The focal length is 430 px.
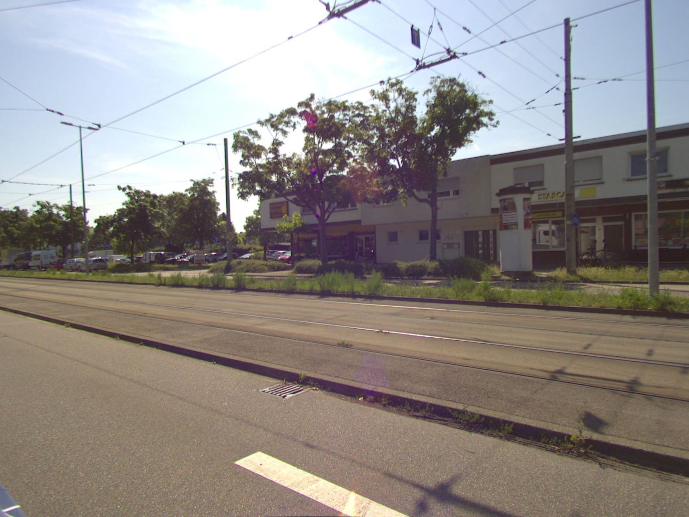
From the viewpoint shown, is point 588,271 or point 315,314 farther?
point 588,271

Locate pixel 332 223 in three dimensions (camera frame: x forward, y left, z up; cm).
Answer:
(3597, 101, 284)

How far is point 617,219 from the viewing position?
2651 cm

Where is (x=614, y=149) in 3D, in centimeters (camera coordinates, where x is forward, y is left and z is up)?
(2398, -1443, 566)

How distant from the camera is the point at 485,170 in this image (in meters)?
28.0

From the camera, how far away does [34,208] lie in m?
57.3

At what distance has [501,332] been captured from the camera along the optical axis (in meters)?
7.44

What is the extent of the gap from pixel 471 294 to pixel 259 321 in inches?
219

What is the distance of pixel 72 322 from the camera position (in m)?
9.84

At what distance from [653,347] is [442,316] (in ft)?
12.8

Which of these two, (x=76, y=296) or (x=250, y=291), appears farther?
(x=76, y=296)

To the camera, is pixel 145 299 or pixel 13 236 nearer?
pixel 145 299

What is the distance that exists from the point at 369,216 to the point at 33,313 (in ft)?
81.2

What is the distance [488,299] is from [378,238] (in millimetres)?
24732

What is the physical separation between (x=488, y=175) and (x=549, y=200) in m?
3.88

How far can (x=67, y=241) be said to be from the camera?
2228 inches

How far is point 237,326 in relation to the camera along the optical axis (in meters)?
8.83

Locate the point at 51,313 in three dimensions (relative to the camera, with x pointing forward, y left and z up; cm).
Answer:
(1167, 832, -152)

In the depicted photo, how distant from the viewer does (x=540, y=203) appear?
86.2 ft

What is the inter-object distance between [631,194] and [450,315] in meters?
19.5

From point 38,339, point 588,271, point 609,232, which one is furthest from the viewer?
point 609,232

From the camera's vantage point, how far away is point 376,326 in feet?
27.5

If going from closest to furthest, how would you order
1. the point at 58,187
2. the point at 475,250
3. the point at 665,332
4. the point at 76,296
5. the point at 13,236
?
the point at 665,332 → the point at 76,296 → the point at 58,187 → the point at 475,250 → the point at 13,236
